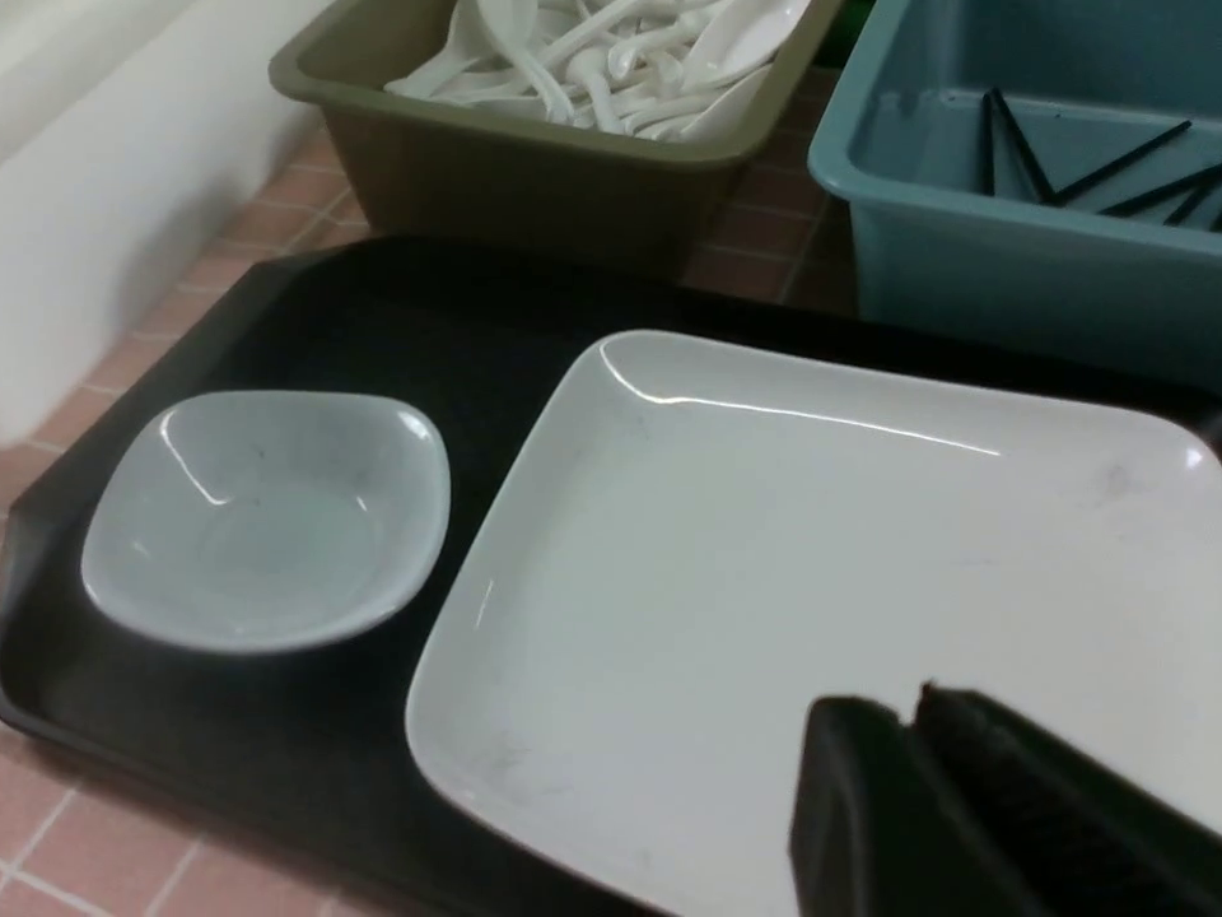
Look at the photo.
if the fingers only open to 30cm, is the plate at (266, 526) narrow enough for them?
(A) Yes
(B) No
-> (A) Yes
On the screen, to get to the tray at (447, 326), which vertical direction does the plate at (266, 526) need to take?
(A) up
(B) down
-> (A) up
